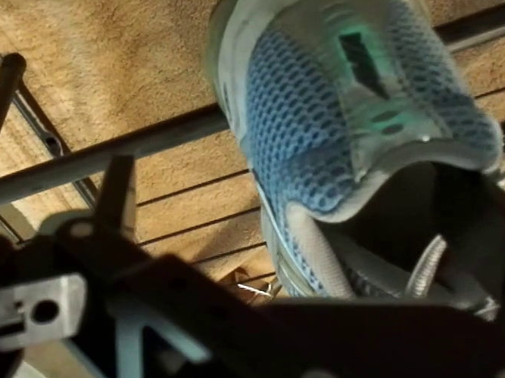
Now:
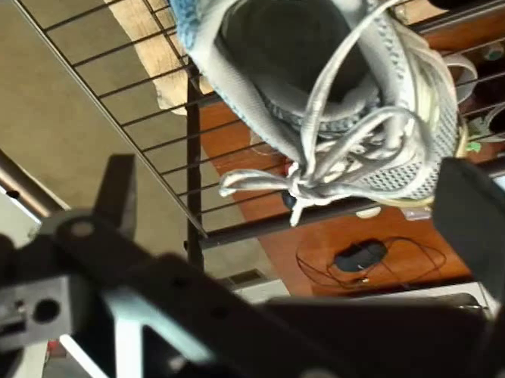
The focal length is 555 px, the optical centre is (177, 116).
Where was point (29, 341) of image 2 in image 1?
on the gripper
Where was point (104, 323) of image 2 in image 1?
on the gripper
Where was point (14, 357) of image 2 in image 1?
on the gripper
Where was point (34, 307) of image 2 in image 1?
on the gripper
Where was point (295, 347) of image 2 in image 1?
on the gripper
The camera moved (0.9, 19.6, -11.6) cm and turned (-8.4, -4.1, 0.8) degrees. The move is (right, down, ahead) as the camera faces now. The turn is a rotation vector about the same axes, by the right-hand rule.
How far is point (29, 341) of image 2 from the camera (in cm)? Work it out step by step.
Same point in image 1: it moves with the camera, so can't triangulate
Estimated depth ≈ 11.5 cm
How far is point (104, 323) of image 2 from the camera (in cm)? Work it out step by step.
Same point in image 1: it moves with the camera, so can't triangulate
Estimated depth ≈ 10.8 cm
